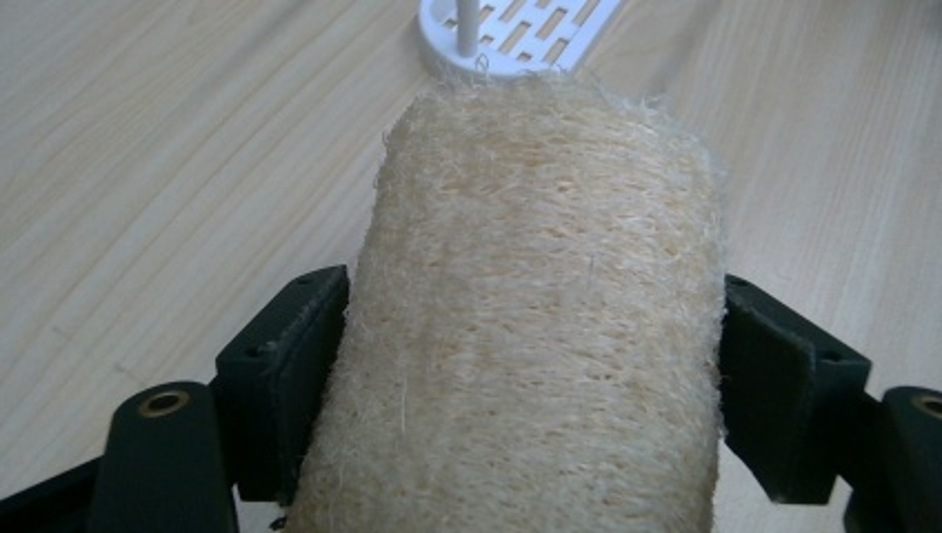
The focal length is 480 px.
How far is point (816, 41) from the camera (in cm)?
20.5
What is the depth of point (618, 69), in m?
0.197
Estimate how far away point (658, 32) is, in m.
0.206
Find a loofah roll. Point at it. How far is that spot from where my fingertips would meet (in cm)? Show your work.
Where the fingertips would meet: at (514, 294), depth ≈ 11.2 cm
Loofah roll: at (520, 414), depth ≈ 5.6 cm
Ahead = object depth - fingertip depth = 5.6 - 11.2 = -5.6 cm
Right of the fingertips ≈ -0.5 cm
Down from the fingertips ≈ 1.1 cm
Straight-line distance = √(ahead² + right² + down²) = √((-5.6)² + (-0.5)² + 1.1²) = 5.7 cm
